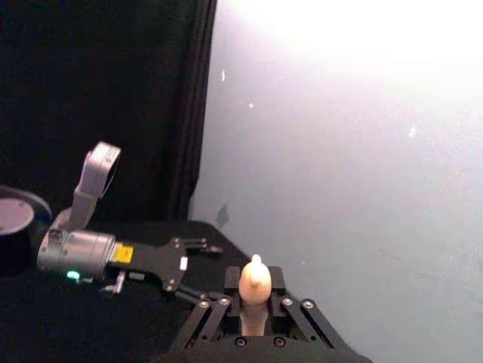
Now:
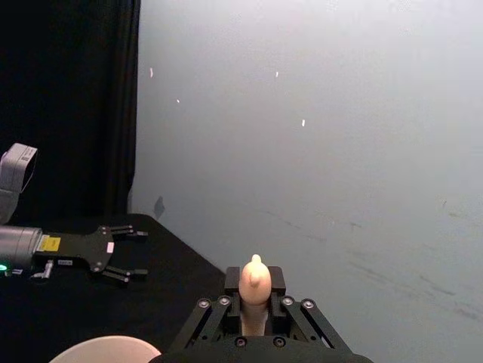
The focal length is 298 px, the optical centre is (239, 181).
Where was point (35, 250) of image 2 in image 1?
[107, 260]
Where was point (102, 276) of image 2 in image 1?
[174, 296]
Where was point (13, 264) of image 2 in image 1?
[85, 272]
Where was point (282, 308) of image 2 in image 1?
on the gripper
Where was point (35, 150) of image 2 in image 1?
[118, 150]
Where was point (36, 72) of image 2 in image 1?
[114, 76]
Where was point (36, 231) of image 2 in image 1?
[110, 238]
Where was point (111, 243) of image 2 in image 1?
[184, 259]
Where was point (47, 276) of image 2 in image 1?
[118, 290]
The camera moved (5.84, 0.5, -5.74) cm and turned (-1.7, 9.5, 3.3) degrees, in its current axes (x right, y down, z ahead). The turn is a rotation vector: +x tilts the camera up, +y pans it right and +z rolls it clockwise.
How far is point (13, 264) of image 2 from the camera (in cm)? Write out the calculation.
Match in image 1: (85, 272)
Lens distortion: small
Without the rotation = (85, 272) rotated by (1.7, -9.5, -3.3) degrees = (24, 283)
Disparity in y = 283 - 264 = 19 px
Pixels from centre = 283 - 181 = 102 px
Depth = (focal length × move down - pixels from centre × move ahead) / disparity = (298 × 0.5 - 102 × (-5.74)) / 19 = (149 - (-585.48)) / 19 = 734.48 / 19 = 38.7 cm
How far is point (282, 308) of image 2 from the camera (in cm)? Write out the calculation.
Match in image 1: it moves with the camera, so can't triangulate
Depth ≈ 13.3 cm
